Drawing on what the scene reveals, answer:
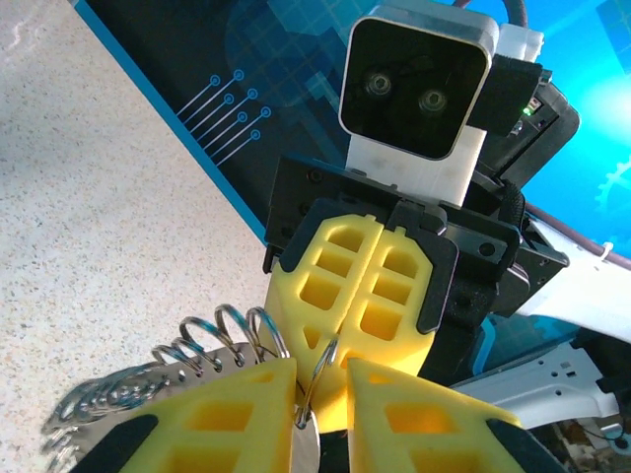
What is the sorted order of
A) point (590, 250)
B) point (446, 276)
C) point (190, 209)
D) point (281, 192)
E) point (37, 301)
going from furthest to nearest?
1. point (190, 209)
2. point (37, 301)
3. point (590, 250)
4. point (281, 192)
5. point (446, 276)

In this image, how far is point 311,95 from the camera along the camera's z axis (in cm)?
62.9

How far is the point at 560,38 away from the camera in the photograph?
21.28 inches

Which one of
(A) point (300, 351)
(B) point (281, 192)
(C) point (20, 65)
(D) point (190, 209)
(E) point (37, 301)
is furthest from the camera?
(D) point (190, 209)

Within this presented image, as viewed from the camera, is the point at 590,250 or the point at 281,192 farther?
the point at 590,250

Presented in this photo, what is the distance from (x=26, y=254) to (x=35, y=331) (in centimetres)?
7.0

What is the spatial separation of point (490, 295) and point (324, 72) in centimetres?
54.2

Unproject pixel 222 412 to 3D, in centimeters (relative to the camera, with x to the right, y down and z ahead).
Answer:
(-1.8, 3.3, 7.2)

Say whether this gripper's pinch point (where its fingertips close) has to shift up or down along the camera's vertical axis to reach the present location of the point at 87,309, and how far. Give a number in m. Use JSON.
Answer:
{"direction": "down", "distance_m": 0.033}

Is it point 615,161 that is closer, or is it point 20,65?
point 20,65

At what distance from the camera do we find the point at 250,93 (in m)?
0.644

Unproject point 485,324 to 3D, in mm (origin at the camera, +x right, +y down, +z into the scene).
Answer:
(333, 174, 747)

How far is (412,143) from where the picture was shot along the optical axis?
0.446 feet

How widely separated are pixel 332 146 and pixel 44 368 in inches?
19.81

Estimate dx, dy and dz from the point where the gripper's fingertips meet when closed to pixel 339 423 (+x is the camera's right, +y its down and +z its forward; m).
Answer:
(0.005, 0.015, 0.007)

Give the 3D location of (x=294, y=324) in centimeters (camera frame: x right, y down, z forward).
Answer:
(-0.6, 2.4, 10.4)

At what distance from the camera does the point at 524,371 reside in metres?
0.420

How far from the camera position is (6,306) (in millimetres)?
294

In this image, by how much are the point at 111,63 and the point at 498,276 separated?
639mm

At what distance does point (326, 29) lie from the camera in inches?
23.13

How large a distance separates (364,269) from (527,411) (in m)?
0.388

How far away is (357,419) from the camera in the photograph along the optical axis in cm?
6.7

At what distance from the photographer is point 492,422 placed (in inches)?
2.45

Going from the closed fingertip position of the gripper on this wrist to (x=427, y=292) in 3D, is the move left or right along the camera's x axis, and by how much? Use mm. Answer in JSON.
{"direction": "right", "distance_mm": 33}

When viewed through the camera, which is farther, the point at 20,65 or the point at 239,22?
the point at 239,22

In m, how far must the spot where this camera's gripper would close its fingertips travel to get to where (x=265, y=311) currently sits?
0.029

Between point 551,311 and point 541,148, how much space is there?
0.137m
